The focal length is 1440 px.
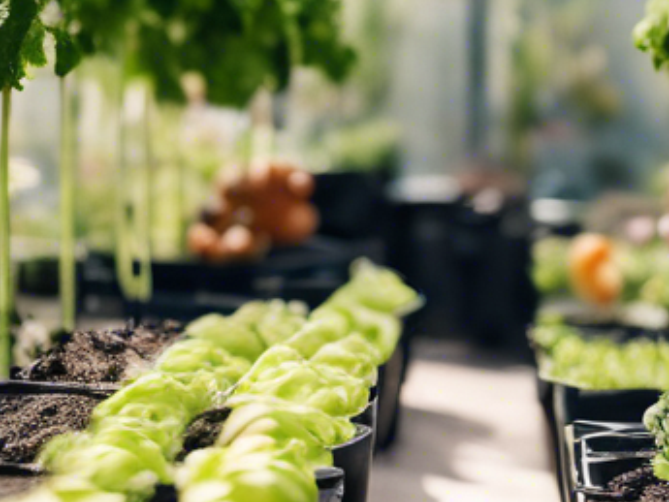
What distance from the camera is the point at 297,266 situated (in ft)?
15.3

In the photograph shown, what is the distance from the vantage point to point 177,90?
4.00m

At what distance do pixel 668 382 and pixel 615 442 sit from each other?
60 centimetres

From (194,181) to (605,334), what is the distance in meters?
2.27

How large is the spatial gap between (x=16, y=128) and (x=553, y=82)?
9.14ft

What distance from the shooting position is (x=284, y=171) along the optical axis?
5352mm

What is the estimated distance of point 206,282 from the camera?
4.41 metres

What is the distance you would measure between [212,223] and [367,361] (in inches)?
86.6

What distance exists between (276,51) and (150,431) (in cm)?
226

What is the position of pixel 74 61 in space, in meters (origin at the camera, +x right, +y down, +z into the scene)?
(-0.47, -0.35, 2.72)

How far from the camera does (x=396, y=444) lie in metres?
4.35

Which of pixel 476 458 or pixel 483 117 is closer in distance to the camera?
pixel 476 458

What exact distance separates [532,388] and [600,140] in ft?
7.10

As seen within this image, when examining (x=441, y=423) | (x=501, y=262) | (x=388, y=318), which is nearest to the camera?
(x=388, y=318)

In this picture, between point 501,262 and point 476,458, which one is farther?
point 501,262

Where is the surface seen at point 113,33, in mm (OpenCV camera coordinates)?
(-532, -530, 3603)

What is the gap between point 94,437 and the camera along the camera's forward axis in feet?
7.22

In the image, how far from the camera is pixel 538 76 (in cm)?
713

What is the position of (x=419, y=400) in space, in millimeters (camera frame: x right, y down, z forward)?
(305, 528, 5130)

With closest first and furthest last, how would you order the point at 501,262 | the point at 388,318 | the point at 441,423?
the point at 388,318 → the point at 441,423 → the point at 501,262

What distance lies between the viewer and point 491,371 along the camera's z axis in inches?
229

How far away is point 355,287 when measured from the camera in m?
3.88

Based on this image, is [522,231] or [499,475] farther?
[522,231]
